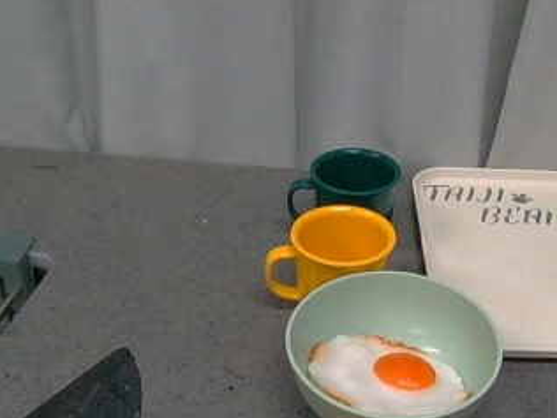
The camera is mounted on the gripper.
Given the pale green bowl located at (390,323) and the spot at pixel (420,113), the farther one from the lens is the spot at pixel (420,113).
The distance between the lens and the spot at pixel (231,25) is twenty-six inches.
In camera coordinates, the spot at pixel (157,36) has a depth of twenty-seven inches.
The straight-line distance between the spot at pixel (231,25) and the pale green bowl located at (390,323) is thirteen inches.
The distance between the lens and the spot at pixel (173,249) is twenty-four inches.
